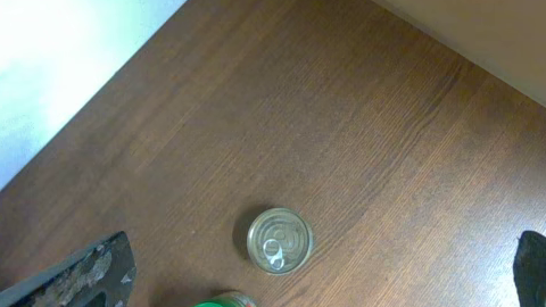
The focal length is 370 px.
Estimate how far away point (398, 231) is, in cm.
45.7
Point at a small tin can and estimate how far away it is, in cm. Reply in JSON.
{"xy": [280, 238], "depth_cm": 43.6}
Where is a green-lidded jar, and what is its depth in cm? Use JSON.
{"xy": [230, 300], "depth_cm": 39.6}
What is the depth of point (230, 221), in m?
0.477
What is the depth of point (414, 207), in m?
0.464
